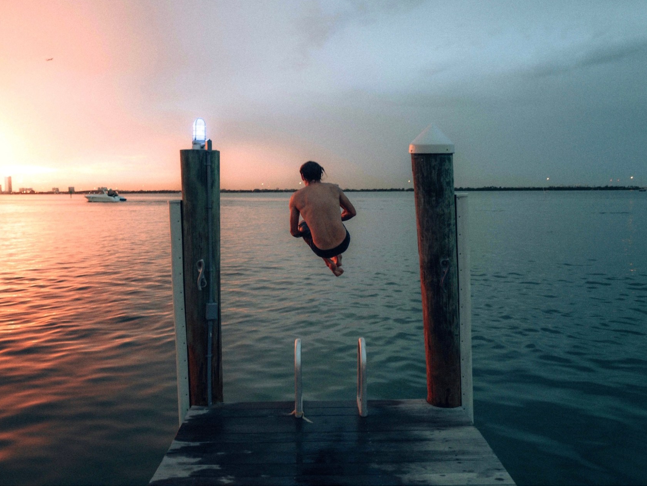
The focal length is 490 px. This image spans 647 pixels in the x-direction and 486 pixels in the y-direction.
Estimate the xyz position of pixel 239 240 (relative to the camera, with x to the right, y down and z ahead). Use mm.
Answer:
(-5600, -158, 32621)

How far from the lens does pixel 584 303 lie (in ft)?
46.7

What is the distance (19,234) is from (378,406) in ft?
130

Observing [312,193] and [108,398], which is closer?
[312,193]

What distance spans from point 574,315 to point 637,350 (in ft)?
8.96

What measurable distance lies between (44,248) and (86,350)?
20883 millimetres

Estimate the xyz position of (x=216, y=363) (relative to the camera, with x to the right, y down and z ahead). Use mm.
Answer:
(-1183, 1327, 5387)

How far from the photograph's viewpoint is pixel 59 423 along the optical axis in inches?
273

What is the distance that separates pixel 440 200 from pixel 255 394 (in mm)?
4834

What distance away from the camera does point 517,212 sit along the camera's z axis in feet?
230

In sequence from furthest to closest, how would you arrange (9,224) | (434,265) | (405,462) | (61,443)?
(9,224), (61,443), (434,265), (405,462)

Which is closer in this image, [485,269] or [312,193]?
[312,193]

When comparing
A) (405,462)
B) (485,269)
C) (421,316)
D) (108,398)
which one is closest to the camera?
(405,462)

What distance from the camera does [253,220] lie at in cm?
5513

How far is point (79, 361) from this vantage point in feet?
30.6

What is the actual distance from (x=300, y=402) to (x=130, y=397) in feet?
13.7

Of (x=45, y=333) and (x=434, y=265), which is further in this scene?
(x=45, y=333)

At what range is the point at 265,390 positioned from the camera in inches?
323

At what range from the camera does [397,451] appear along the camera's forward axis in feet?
14.3

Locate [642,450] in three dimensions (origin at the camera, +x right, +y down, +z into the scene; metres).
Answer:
(4.07, 2.65, 6.31)

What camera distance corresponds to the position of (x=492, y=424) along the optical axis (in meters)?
7.03

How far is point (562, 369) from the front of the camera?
892 centimetres

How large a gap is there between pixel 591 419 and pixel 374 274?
12589mm
